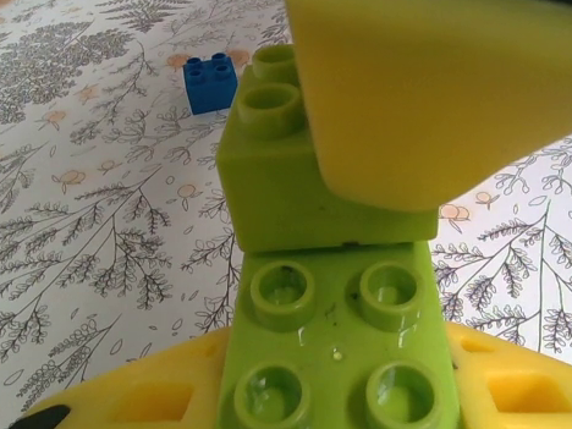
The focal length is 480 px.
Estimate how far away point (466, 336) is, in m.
0.084
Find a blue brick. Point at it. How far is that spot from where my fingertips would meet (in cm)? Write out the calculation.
Where the fingertips would meet: at (337, 349), depth ~ 9.4 cm
Blue brick: at (210, 80), depth ~ 29.2 cm
Ahead = object depth - fingertip depth = 29.2 - 9.4 = 19.8 cm
Right of the fingertips ~ -7.4 cm
Down from the fingertips ~ -9.3 cm
Straight-line distance = sqrt(ahead**2 + right**2 + down**2) = sqrt(19.8**2 + (-7.4)**2 + (-9.3)**2) = 23.1 cm
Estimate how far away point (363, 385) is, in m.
0.061
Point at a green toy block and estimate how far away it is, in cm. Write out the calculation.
Position in the image: (339, 375)
Opposite edges: (226, 355), (449, 355)
Size in pixels = 449 - 226 = 223 px
Actual size ~ 3.0 cm
Depth = focal length * actual size / size in pixels = 480 * 3.0 / 223 = 6.5 cm
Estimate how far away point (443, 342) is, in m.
0.065
